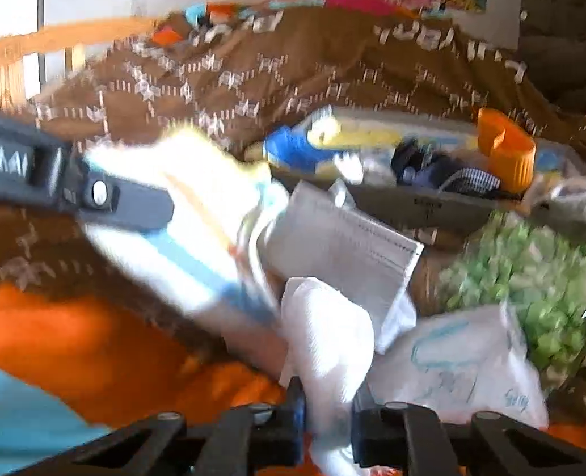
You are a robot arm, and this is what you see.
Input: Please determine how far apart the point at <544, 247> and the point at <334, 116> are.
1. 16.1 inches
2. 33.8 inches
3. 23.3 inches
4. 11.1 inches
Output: 1
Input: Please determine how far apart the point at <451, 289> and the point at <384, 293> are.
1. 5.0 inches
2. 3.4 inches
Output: 2
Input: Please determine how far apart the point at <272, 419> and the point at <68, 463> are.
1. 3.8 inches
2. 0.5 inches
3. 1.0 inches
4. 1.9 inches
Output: 4
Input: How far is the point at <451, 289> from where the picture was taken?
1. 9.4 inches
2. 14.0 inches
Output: 1
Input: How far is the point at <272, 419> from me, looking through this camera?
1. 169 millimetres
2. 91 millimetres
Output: 2
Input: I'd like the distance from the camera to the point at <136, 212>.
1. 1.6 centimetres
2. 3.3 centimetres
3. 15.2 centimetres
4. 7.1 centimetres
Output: 3
